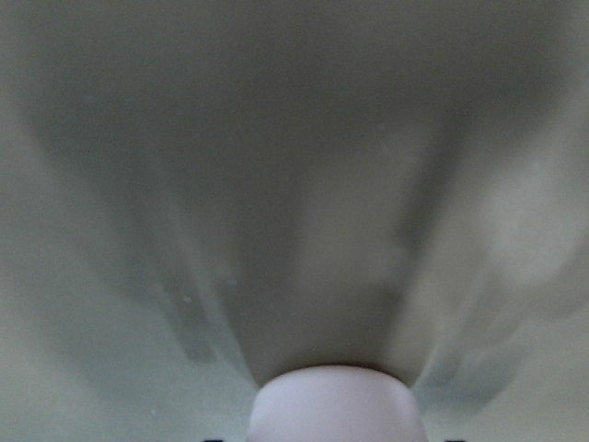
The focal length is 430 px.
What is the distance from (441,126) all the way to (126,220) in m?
0.066

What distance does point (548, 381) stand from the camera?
14.6 centimetres

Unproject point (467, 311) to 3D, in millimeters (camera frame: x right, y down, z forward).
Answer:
(47, 25, 115)

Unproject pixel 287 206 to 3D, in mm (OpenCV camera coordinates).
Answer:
(-2, -3, 87)

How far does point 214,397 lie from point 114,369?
3.9 cm

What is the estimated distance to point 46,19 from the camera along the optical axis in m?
0.061

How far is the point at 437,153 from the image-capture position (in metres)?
0.076

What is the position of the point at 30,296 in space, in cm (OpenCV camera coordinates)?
(-7.2, 2.1, 11.5)

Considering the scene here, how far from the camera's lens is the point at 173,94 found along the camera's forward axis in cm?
6.9

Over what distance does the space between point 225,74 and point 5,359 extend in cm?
13.7

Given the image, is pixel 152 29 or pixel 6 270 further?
pixel 6 270

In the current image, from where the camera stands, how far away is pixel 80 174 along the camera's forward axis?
0.082 meters

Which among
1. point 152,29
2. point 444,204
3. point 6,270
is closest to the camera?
point 152,29

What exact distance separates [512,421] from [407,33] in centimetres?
17.5

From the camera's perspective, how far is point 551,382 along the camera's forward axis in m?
0.147

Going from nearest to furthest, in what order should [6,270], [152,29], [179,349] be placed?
1. [152,29]
2. [6,270]
3. [179,349]

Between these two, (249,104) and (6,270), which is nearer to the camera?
(249,104)

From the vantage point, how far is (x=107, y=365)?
0.145 metres

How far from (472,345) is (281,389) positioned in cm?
6.0

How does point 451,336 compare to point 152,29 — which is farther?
point 451,336

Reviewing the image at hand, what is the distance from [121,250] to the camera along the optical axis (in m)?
0.099

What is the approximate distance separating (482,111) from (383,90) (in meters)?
0.017

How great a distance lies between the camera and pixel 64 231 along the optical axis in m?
0.095
